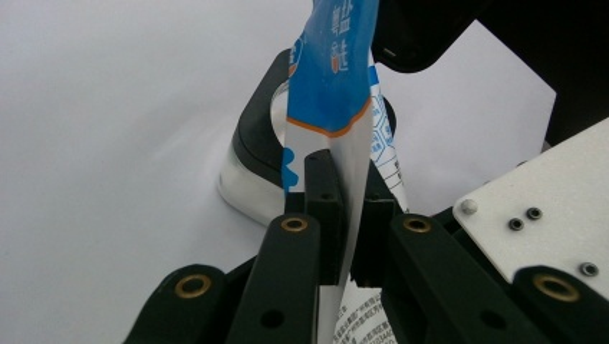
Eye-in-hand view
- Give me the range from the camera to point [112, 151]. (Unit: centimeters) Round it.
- Its depth is about 19 cm.
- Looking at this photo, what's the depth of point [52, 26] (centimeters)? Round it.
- Around 20 cm.
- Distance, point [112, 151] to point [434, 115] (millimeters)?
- ~279 mm
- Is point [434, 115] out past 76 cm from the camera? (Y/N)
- N
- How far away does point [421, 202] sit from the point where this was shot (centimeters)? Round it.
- I'd estimate 26 cm.
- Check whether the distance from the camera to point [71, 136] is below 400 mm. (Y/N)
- Y
